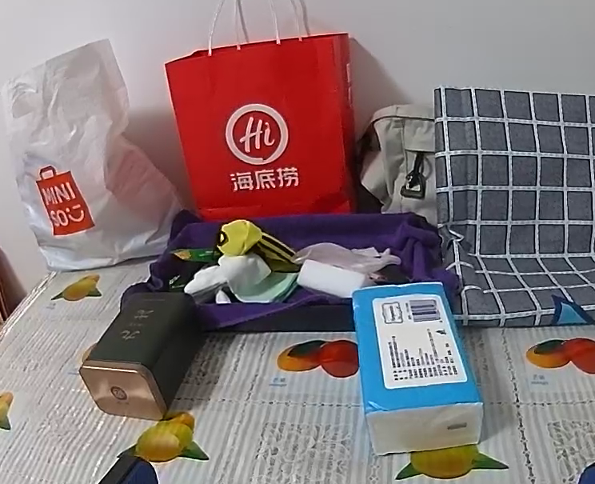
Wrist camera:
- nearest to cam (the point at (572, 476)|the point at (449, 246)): The point at (572, 476).
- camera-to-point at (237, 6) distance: 67.3 centimeters.
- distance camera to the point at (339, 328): 50.8 centimeters.
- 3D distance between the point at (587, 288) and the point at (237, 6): 60.5 centimeters.
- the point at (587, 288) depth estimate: 47.3 centimeters.
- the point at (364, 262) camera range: 55.4 centimeters.
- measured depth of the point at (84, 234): 66.4 centimeters.
